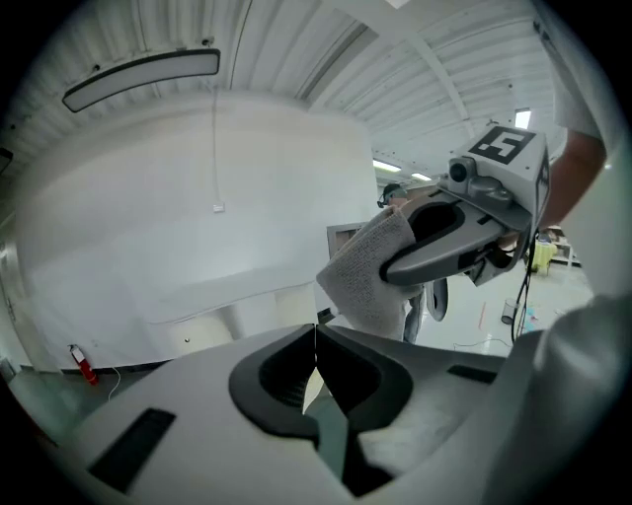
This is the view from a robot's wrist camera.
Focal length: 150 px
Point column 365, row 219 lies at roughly 187.7cm from the camera.
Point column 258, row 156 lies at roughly 115.4cm from the camera.
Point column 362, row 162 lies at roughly 177.5cm from the camera.
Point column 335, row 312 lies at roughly 172.0cm from the camera.
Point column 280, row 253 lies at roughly 136.5cm from the camera.
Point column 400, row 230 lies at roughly 10.2cm from the camera.
